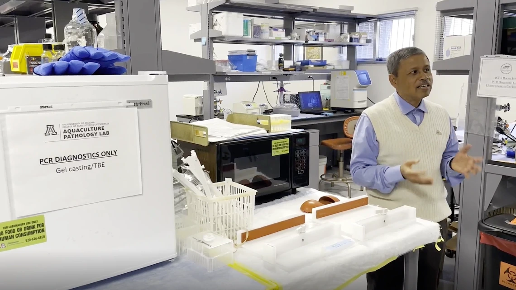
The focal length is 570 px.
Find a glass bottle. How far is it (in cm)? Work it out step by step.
Location: (79, 31)
Opposite edges: (78, 46), (80, 8)
Size in pixels = √((80 − 78)² + (46 − 8)²) = 38 px
Actual size ≈ 11.2 cm
Depth = focal length × actual size / size in pixels = 570 × 11.2 / 38 = 168.0 cm
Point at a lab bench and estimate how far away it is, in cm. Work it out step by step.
Location: (294, 121)
Opposite edges: (179, 119), (360, 114)
Size in pixels = √((360 − 179)² + (119 − 114)²) = 181 px
Actual size ≈ 147.9 cm
Depth = focal length × actual size / size in pixels = 570 × 147.9 / 181 = 465.8 cm
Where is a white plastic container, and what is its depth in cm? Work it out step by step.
Location: (224, 209)
Opposite edges: (188, 210), (254, 207)
Size in pixels = √((254 − 188)² + (210 − 207)²) = 66 px
Actual size ≈ 18.9 cm
Depth = focal length × actual size / size in pixels = 570 × 18.9 / 66 = 163.2 cm
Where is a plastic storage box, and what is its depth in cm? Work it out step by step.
Location: (210, 250)
Opposite edges: (187, 244), (232, 256)
Size in pixels = √((232 − 187)² + (256 − 244)²) = 47 px
Actual size ≈ 12.4 cm
Depth = focal length × actual size / size in pixels = 570 × 12.4 / 47 = 150.4 cm
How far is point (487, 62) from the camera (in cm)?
229.8
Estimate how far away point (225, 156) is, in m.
1.869
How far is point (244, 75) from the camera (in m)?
4.524
